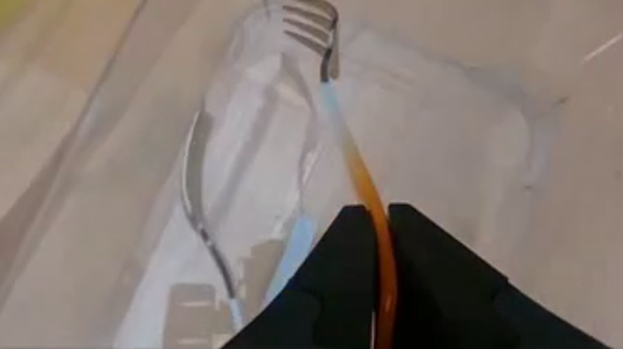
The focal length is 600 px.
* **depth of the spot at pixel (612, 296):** 0.25 meters
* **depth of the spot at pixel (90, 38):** 0.25 meters
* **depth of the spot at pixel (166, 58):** 0.26 meters
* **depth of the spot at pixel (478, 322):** 0.07 meters
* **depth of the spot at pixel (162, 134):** 0.25 meters
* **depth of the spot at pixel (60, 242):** 0.24 meters
